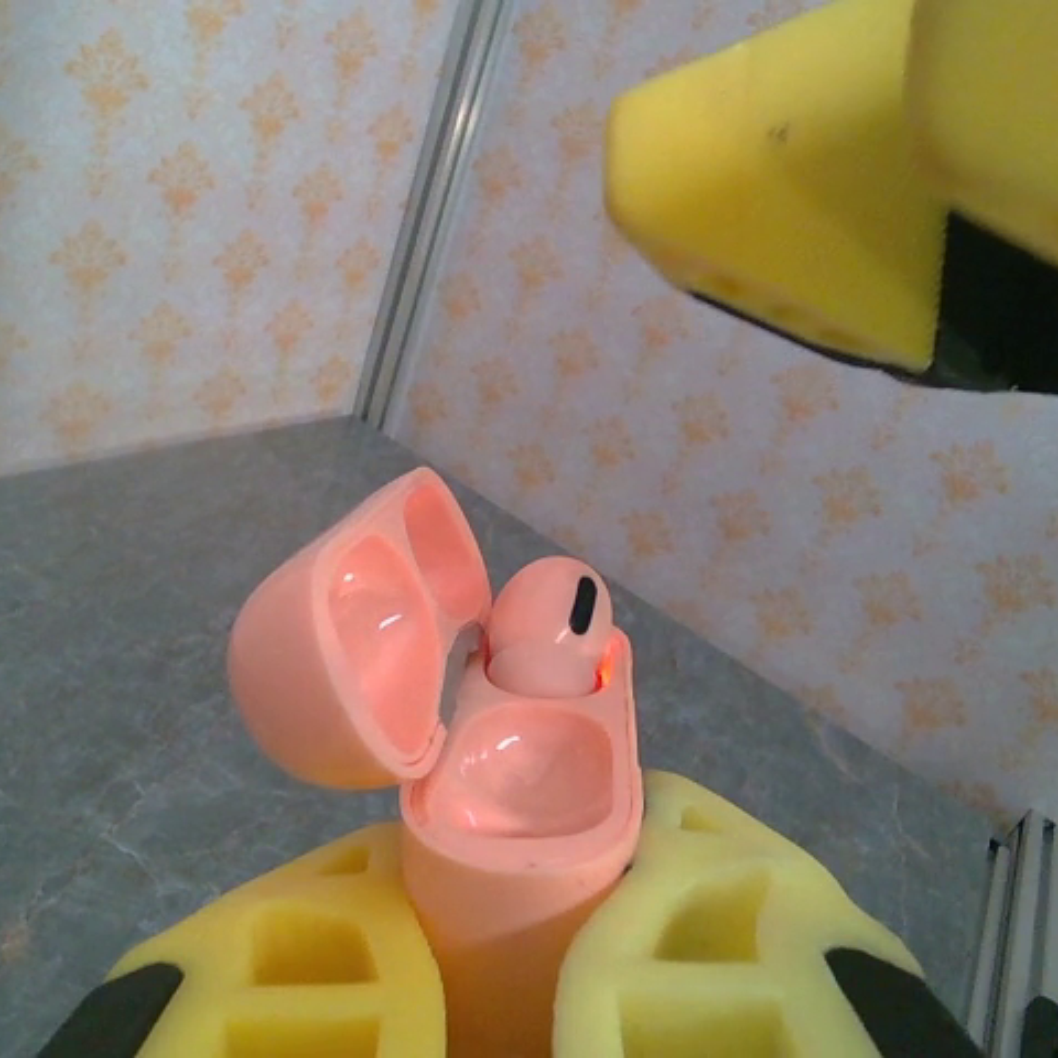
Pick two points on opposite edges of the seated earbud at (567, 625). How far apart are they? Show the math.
Real size ≈ 1.5 cm
Edges: (486, 625), (611, 625)
Size in pixels = 611 - 486 = 125 px
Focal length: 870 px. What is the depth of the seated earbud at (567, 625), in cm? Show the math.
Distance from the camera = focal length × real size / size in pixels = 870 × 1.5 / 125 = 10.4 cm
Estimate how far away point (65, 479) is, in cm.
66.3
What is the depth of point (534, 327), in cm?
85.2
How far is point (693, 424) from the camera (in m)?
0.78
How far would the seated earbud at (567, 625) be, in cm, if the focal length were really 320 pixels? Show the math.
Distance from the camera = focal length × real size / size in pixels = 320 × 1.5 / 125 = 3.8 cm
